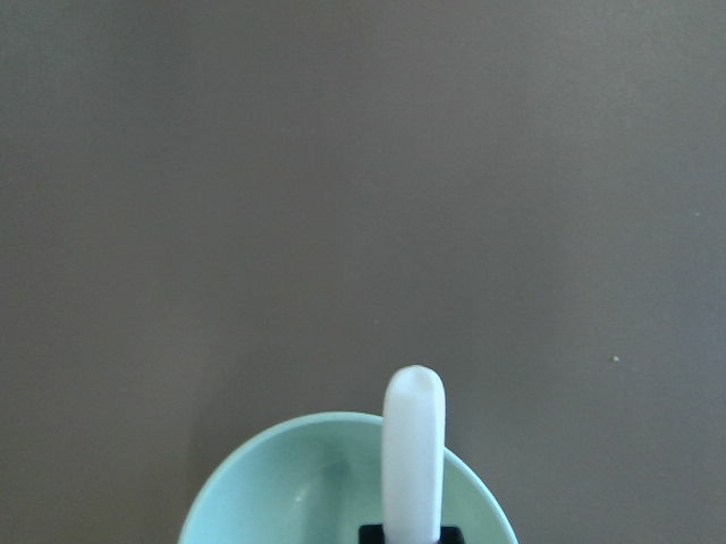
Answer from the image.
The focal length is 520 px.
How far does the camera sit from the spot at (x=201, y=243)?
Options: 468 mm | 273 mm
273 mm
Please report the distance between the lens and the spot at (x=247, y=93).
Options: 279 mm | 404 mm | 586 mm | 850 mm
279 mm
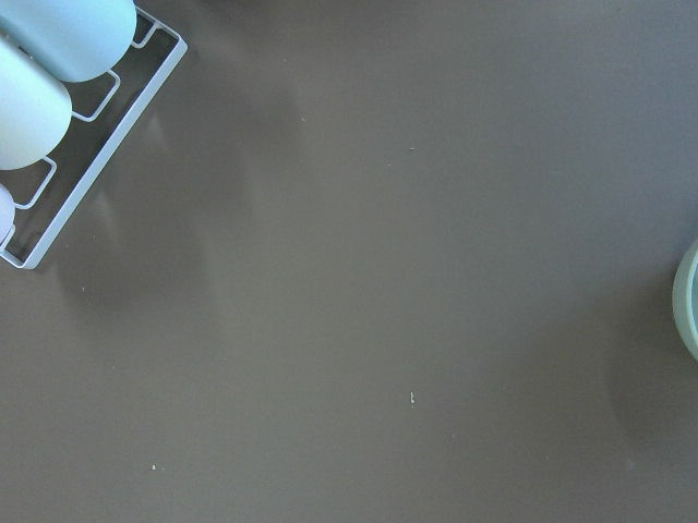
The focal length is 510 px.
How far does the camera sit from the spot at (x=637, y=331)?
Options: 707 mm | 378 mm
378 mm
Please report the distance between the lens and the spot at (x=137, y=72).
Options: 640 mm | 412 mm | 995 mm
412 mm
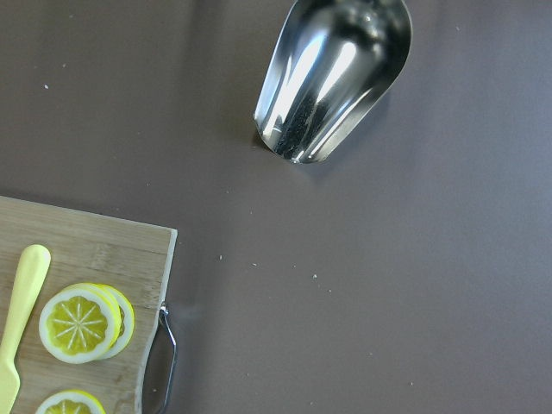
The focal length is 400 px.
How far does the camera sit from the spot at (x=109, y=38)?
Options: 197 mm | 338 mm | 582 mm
338 mm
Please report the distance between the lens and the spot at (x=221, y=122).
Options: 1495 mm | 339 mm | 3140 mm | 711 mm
339 mm
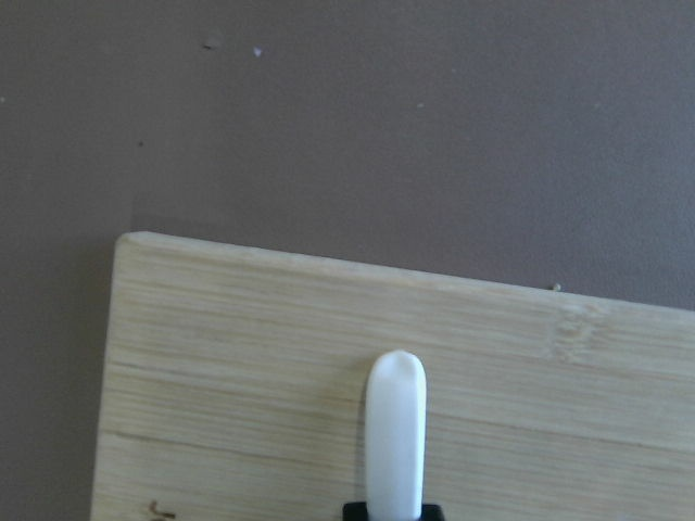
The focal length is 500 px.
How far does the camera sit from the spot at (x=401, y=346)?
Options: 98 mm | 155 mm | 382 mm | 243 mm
155 mm
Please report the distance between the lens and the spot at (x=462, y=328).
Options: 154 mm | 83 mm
154 mm
